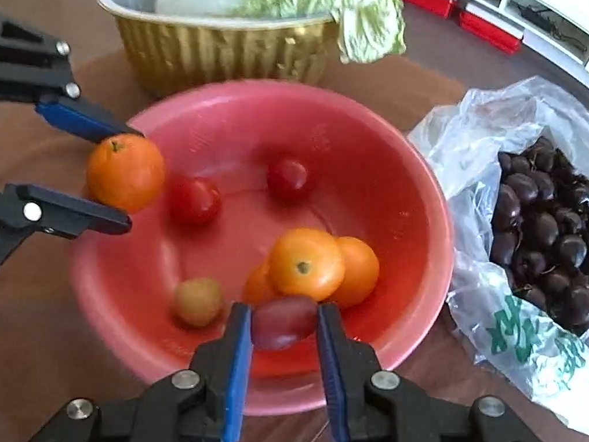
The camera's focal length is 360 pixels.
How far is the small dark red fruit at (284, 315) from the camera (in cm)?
12.7
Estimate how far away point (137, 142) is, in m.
0.15
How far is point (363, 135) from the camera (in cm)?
21.3
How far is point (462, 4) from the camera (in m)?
1.47
